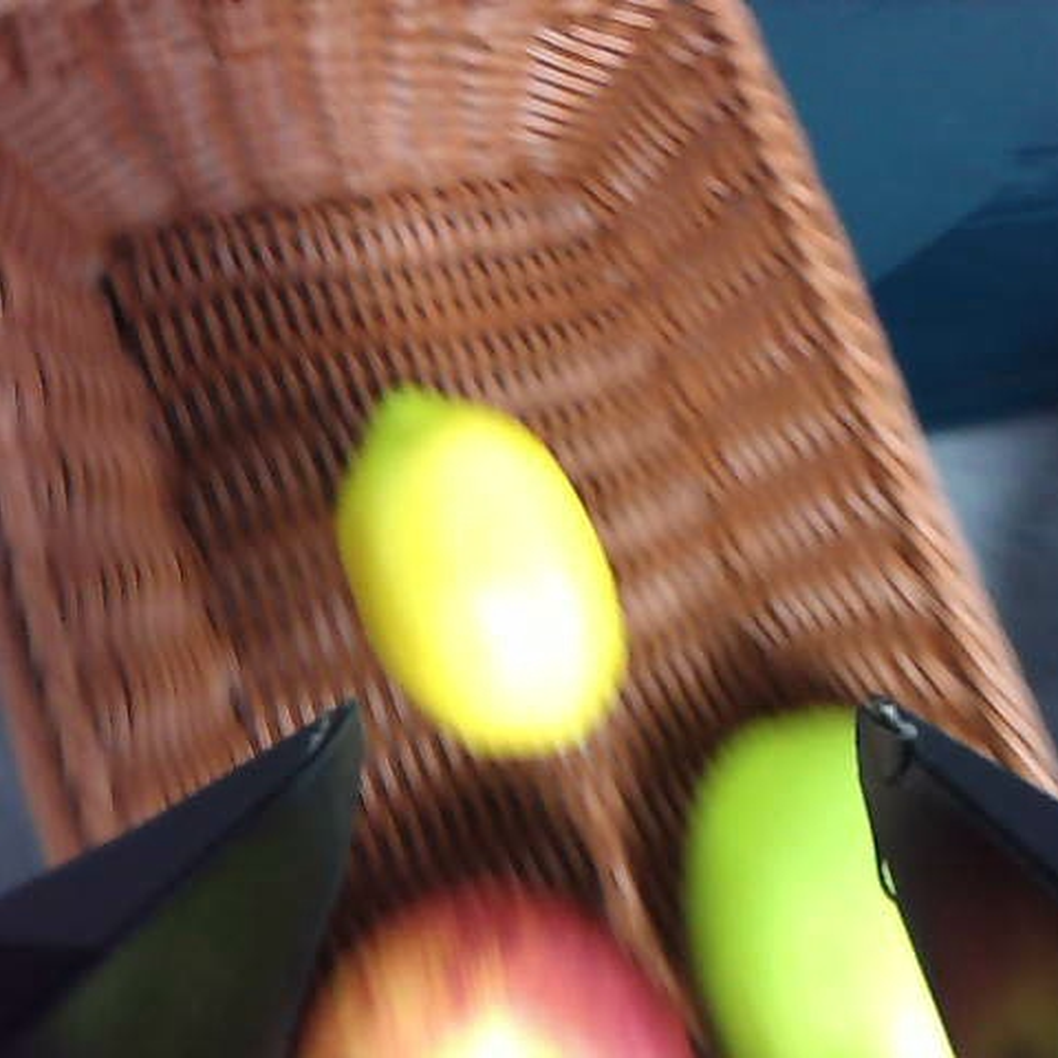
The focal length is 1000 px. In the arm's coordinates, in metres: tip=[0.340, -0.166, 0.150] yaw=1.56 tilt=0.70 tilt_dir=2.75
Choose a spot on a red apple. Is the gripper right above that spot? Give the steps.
Red apple: pixel (488, 970)
Spot straight below the gripper: (463, 794)
Gap right in the picture ≈ -0.004 m
Gap up in the picture ≈ -0.030 m
Picture right, in the arm's axes = (cos(yaw), sin(yaw)) = (cos(1.56), sin(1.56)) = (0.011, 1.000)
Picture up, in the arm's axes = (-sin(yaw), cos(yaw)) = (-1.000, 0.011)
Move = gap right × picture right + gap up × picture up = -0.004 × (0.011, 1.000) + (-0.030) × (-1.000, 0.011) = (0.030, -0.004) m
Target = tip + move = (0.340, -0.166) + (0.030, -0.004) = (0.370, -0.170) m
Length of the move = √(0.030² + (-0.004)²) = 0.030 m
Lined up (within 0.02 m)? 0.030 ≥ 0.02, so no
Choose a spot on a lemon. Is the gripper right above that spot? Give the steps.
Lemon: pixel (477, 567)
Spot straight below the gripper: (463, 794)
Gap right in the picture ≈ -0.006 m
Gap up in the picture ≈ 0.043 m
Picture right, in the arm's axes = (cos(yaw), sin(yaw)) = (cos(1.56), sin(1.56)) = (0.011, 1.000)
Picture up, in the arm's axes = (-sin(yaw), cos(yaw)) = (-1.000, 0.011)
Move = gap right × picture right + gap up × picture up = -0.006 × (0.011, 1.000) + 0.043 × (-1.000, 0.011) = (-0.043, -0.006) m
Target = tip + move = (0.340, -0.166) + (-0.043, -0.006) = (0.297, -0.172) m
Length of the move = √((-0.043)² + (-0.006)²) = 0.043 m
Lined up (within 0.02 m)? 0.043 ≥ 0.02, so no
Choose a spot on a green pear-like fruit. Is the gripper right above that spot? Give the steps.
Green pear-like fruit: pixel (801, 946)
Spot straight below the gripper: (463, 794)
Gap right in the picture ≈ 0.055 m
Gap up in the picture ≈ -0.028 m
Picture right, in the arm's axes = (cos(yaw), sin(yaw)) = (cos(1.56), sin(1.56)) = (0.011, 1.000)
Picture up, in the arm's axes = (-sin(yaw), cos(yaw)) = (-1.000, 0.011)
Move = gap right × picture right + gap up × picture up = 0.055 × (0.011, 1.000) + (-0.028) × (-1.000, 0.011) = (0.029, 0.055) m
Target = tip + move = (0.340, -0.166) + (0.029, 0.055) = (0.369, -0.111) m
Length of the move = √(0.029² + 0.055²) = 0.062 m
Lined up (within 0.02 m)? 0.062 ≥ 0.02, so no
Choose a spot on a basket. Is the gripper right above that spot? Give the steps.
Basket: pixel (197, 221)
Spot straight below the gripper: (463, 794)
Gap right in the picture ≈ -0.070 m
Gap up in the picture ≈ 0.137 m
Picture right, in the arm's axes = (cos(yaw), sin(yaw)) = (cos(1.56), sin(1.56)) = (0.011, 1.000)
Picture up, in the arm's axes = (-sin(yaw), cos(yaw)) = (-1.000, 0.011)
Move = gap right × picture right + gap up × picture up = -0.070 × (0.011, 1.000) + 0.137 × (-1.000, 0.011) = (-0.138, -0.068) m
Target = tip + move = (0.340, -0.166) + (-0.138, -0.068) = (0.202, -0.234) m
Length of the move = √((-0.138)² + (-0.068)²) = 0.154 m
Lined up (within 0.02 m)? 0.154 ≥ 0.02, so no
